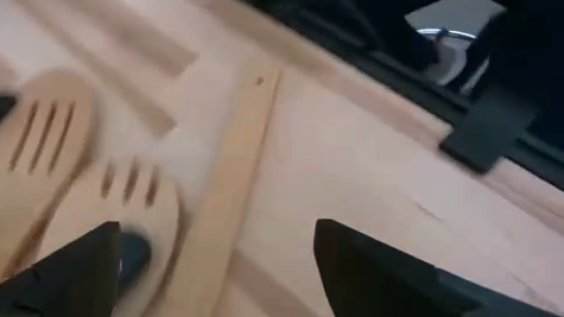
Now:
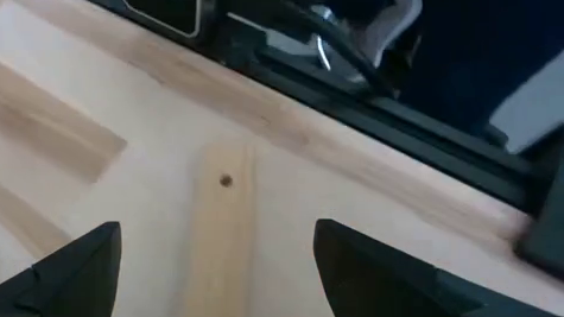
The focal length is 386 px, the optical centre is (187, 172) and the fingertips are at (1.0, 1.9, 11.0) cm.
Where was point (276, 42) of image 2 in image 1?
[309, 4]
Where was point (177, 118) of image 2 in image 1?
[234, 45]
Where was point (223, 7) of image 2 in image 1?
out of view
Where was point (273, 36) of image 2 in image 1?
[307, 1]
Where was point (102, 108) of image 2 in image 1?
[184, 34]
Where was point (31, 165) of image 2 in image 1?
[136, 64]
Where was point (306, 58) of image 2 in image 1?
[329, 19]
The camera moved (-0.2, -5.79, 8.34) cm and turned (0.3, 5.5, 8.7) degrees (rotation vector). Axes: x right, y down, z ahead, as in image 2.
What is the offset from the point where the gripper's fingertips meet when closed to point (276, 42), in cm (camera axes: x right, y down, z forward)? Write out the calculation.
In image 1: (309, 4)
Lens distortion: small
With the camera's turn undone = (309, 4) rotated by (-0.3, -5.5, -8.7) degrees = (244, -3)
Shift in y = -3 - 42 = -45 px
Pixels from centre = -3 - 172 = -175 px
Depth = (focal length * move down - pixels from centre * move ahead) / shift = (386 * (-5.79) - (-175) * 8.34) / (-45) = (-2234.94 - (-1459.5)) / (-45) = -775.44 / (-45) = 17.2 cm
Right of the camera = (x - centre x) * depth / focal length = (276 - 187) * 17.2 / 386 = 4.0 cm
Down from the camera = (y - centre y) * depth / focal length = (42 - 172) * 17.2 / 386 = -5.8 cm
Offset = (right, down, depth) - fingertips = (4.0, -5.8, 17.2) - (1.0, 1.9, 11.0) = (3.0, -7.7, 6.2) cm
Between the fingers? no
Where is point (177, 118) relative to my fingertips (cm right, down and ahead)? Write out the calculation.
In image 1: (234, 45)
Lens distortion: small
With the camera's turn undone = (234, 45) rotated by (-0.3, -5.5, -8.7) degrees = (177, 45)
Shift in y = 45 - 118 = -73 px
Pixels from centre = 45 - 172 = -127 px
Depth = (focal length * move down - pixels from centre * move ahead) / shift = (386 * (-5.79) - (-127) * 8.34) / (-73) = (-2234.94 - (-1059.18)) / (-73) = -1175.76 / (-73) = 16.1 cm
Right of the camera = (x - centre x) * depth / focal length = (177 - 187) * 16.1 / 386 = -0.4 cm
Down from the camera = (y - centre y) * depth / focal length = (118 - 172) * 16.1 / 386 = -2.3 cm
Offset = (right, down, depth) - fingertips = (-0.4, -2.3, 16.1) - (1.0, 1.9, 11.0) = (-1.4, -4.2, 5.1) cm
Between the fingers? no
